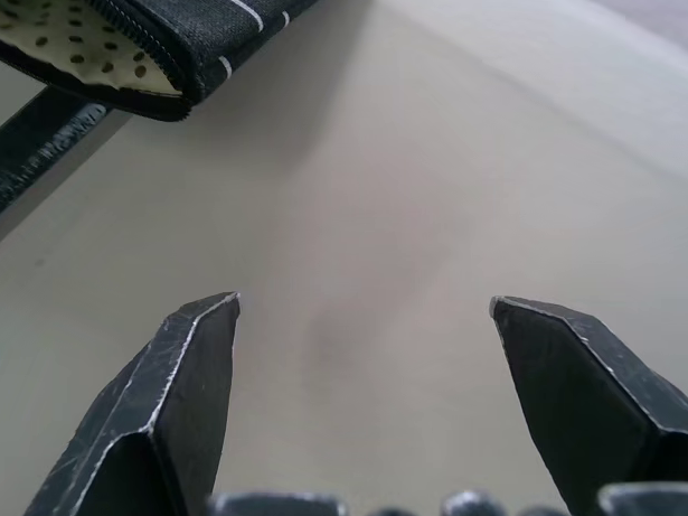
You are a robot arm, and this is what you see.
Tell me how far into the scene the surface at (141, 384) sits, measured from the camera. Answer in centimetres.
Around 6.1 centimetres.
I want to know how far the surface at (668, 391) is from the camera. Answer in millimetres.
It's roughly 62 millimetres from the lens.
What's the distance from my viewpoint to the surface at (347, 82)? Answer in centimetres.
Estimated at 17.2 centimetres.
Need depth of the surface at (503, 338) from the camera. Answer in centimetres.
9.8 centimetres from the camera.
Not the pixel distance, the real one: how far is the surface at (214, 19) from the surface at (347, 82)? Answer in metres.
I'd say 0.060 metres.
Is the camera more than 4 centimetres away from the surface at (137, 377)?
Yes.
